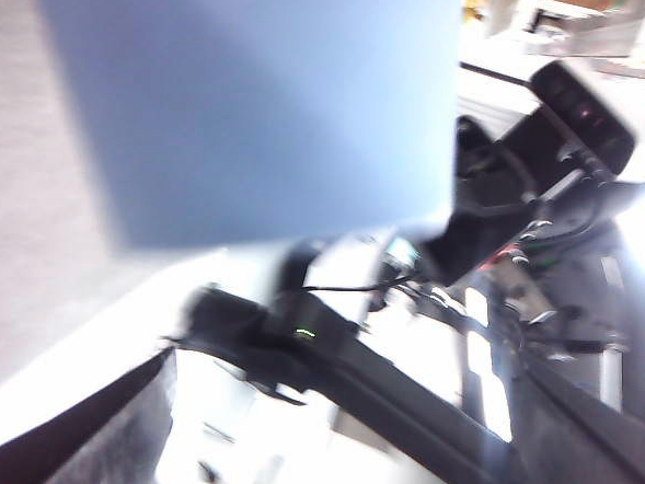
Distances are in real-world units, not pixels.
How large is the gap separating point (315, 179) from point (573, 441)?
0.283ft

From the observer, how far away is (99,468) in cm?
9.0

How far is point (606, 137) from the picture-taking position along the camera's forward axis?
22.8 centimetres

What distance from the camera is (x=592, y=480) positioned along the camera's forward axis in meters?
0.084

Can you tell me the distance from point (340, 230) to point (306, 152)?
0.98 inches

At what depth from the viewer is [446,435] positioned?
0.478 m

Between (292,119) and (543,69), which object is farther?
(543,69)

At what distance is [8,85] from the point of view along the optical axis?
20.9 centimetres

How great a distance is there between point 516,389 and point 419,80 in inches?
3.19

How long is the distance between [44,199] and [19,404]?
119 mm

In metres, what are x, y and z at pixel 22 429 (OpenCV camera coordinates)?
(-0.171, 0.108, 0.292)

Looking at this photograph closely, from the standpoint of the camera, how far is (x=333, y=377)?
49.7cm

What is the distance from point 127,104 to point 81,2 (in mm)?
24

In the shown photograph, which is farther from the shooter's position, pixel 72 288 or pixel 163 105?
pixel 72 288

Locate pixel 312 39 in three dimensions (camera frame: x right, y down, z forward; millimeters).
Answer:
(-2, -49, 122)

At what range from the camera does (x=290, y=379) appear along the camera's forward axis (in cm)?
50.0

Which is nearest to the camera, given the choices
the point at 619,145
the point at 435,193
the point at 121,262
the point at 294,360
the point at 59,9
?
the point at 59,9

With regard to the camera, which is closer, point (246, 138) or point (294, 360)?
point (246, 138)

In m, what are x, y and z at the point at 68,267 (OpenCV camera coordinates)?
(-0.141, 0.014, 0.285)

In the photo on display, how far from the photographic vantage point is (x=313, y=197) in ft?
0.459

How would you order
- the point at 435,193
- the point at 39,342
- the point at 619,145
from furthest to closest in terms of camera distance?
the point at 39,342 → the point at 619,145 → the point at 435,193

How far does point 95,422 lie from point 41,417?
0.860 ft

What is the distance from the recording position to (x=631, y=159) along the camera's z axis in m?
0.223
